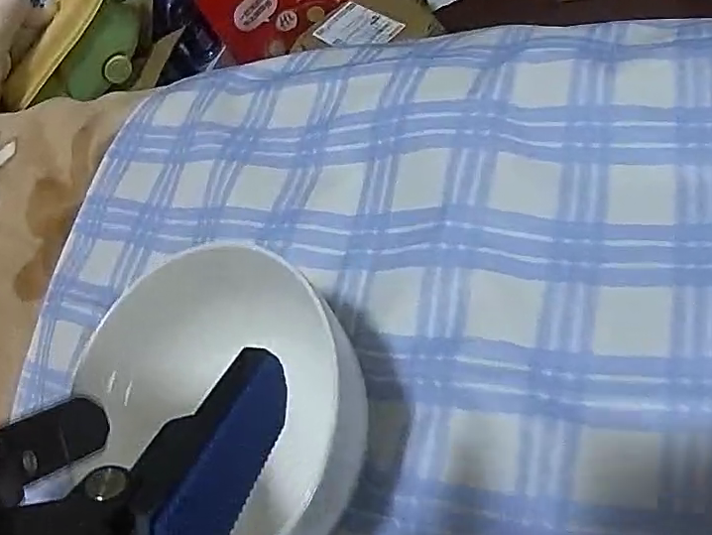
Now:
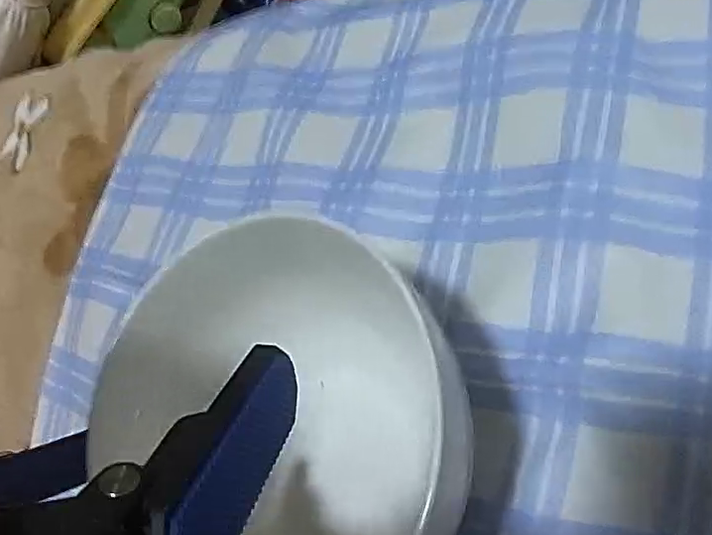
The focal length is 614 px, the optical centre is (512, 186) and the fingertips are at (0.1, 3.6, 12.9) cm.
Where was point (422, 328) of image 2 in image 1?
[330, 336]
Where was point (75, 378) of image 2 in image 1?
[47, 387]
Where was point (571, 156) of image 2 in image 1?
[451, 202]
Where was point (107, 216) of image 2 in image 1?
[75, 248]
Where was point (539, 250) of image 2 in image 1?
[424, 276]
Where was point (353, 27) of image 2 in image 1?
[285, 91]
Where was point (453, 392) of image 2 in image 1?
[352, 385]
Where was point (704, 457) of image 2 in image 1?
[545, 431]
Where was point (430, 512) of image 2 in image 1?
[325, 479]
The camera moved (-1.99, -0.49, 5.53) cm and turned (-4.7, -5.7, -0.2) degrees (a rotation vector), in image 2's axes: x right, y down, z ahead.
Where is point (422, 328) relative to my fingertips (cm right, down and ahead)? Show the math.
Same point in image 1: (330, 336)
Lens distortion: too large to triangulate
Depth by eye ~ 14.3 cm
Right of the camera = (x - centre x) * depth / focal length = (422 - 512) * 14.3 / 614 = -2.1 cm
Down from the camera = (y - centre y) * depth / focal length = (328 - 186) * 14.3 / 614 = 3.3 cm
Offset = (right, down, depth) - fingertips = (-2.1, 3.3, 14.3) - (0.1, 3.6, 12.9) = (-2.2, -0.3, 1.4) cm
Between the fingers? maybe
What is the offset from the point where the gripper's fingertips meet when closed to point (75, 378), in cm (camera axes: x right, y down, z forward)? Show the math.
Same point in image 1: (47, 387)
Lens distortion: too large to triangulate
Depth by eye ~ 23.1 cm
Right of the camera ~ -21.2 cm
Down from the camera ~ 9.3 cm
Offset = (right, down, depth) - fingertips = (-21.2, 9.3, 23.1) - (0.1, 3.6, 12.9) = (-21.3, 5.7, 10.2) cm
Between the fingers? no
